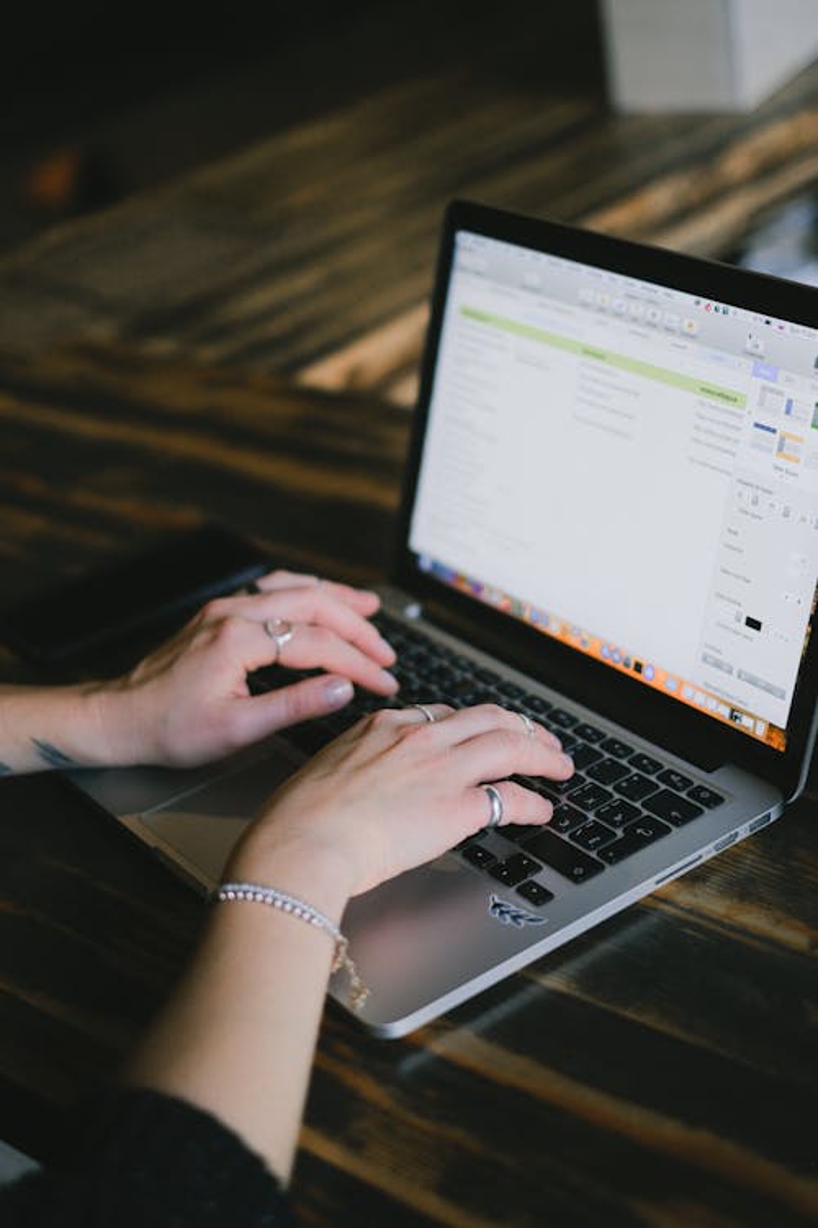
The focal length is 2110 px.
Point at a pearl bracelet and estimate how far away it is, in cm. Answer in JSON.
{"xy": [308, 917], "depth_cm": 87.6}
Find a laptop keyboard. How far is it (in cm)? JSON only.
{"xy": [581, 804], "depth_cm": 97.6}
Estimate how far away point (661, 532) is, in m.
1.016
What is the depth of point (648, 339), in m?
1.007
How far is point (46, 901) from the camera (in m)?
0.979
